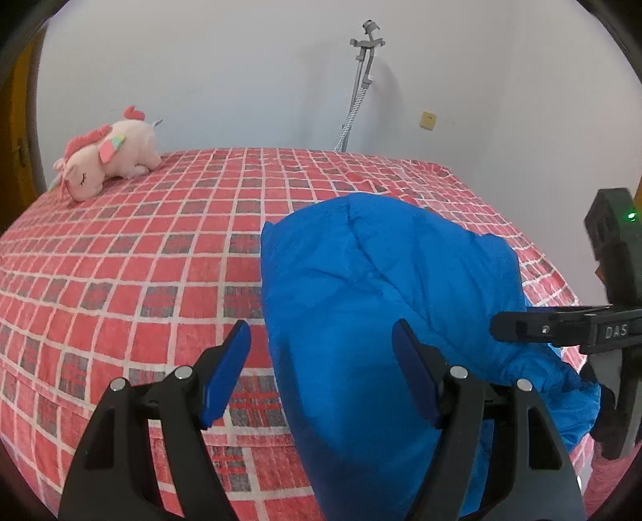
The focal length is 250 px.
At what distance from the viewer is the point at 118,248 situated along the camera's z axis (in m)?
0.260

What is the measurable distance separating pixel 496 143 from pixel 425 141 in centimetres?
52.6

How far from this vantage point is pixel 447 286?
0.522 ft

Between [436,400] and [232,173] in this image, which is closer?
[436,400]

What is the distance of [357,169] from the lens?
0.628 m

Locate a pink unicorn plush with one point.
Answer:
(108, 160)

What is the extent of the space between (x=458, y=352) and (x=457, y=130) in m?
1.444

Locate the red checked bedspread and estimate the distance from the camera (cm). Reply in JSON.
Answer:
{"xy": [140, 261], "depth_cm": 25.2}

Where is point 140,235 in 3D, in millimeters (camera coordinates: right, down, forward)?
(-269, -43, 290)

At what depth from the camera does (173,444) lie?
0.130ft

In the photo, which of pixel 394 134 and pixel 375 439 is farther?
pixel 394 134

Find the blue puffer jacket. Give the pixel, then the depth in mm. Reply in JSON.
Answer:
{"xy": [372, 289], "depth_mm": 159}

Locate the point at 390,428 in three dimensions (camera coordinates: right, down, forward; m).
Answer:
(0.033, 0.081, 0.098)

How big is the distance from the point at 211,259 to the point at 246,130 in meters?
0.929

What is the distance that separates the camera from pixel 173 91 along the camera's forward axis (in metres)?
0.738

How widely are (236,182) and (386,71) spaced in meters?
0.965

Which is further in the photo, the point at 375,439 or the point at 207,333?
the point at 207,333

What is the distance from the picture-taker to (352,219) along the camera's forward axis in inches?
7.31

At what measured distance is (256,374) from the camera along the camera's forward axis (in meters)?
0.183

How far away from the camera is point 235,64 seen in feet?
2.427
